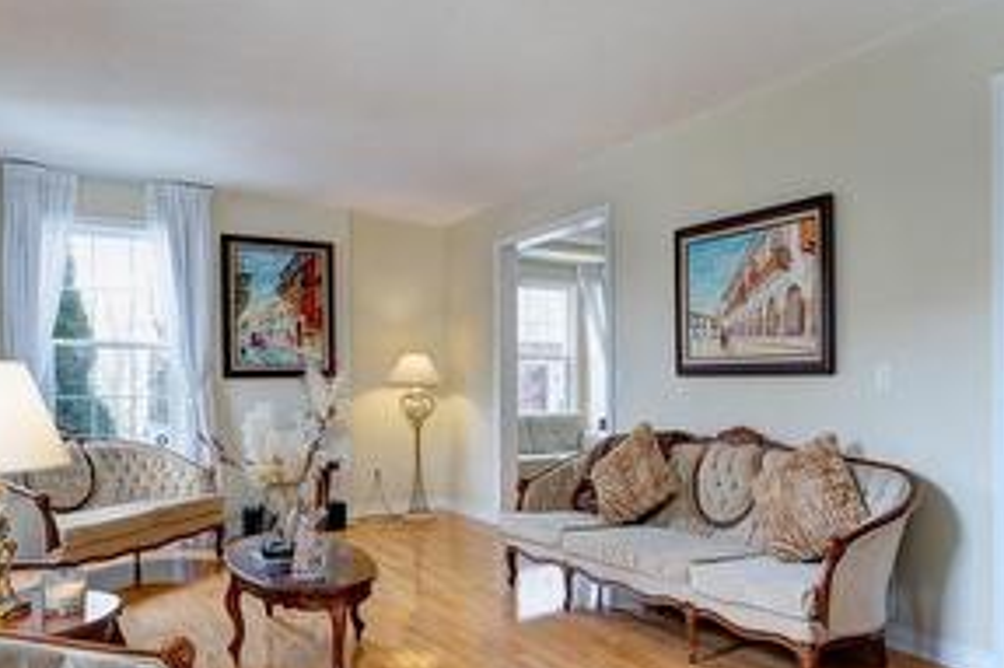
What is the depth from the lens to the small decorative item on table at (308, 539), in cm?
323.5
